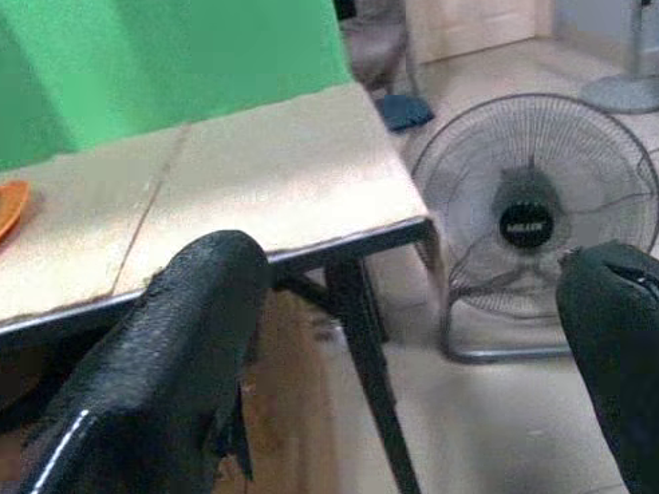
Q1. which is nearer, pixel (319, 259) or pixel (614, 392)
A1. Between pixel (319, 259) and pixel (614, 392), the one more in the foreground is pixel (614, 392).

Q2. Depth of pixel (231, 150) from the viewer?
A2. Relative to the camera, pixel (231, 150) sits at a depth of 54.7 cm.

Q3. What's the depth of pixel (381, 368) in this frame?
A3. Pixel (381, 368) is at a depth of 52.5 cm.

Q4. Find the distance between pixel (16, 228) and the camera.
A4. The z-distance from the camera to pixel (16, 228) is 50.9 cm.

